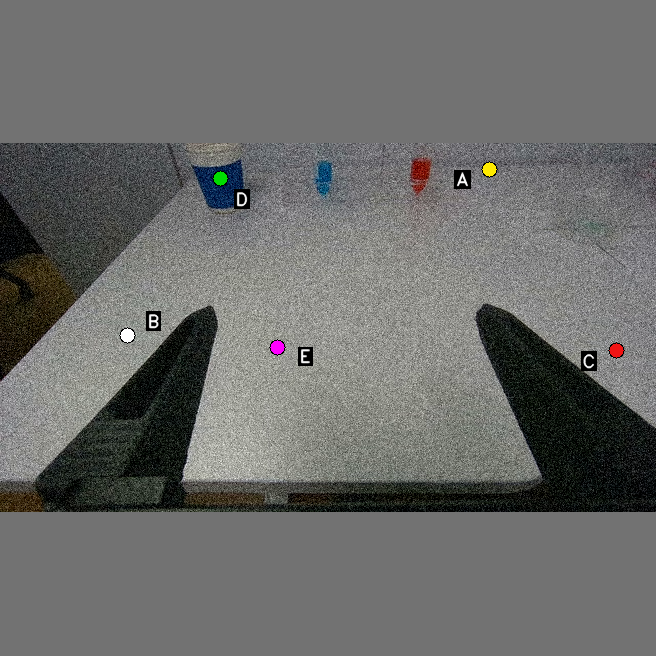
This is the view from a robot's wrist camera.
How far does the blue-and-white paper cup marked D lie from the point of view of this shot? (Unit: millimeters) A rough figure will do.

464 millimeters

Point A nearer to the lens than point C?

no

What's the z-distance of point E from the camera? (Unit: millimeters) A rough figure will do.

292 millimeters

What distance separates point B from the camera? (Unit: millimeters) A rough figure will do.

311 millimeters

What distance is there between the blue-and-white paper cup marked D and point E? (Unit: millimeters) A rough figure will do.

303 millimeters

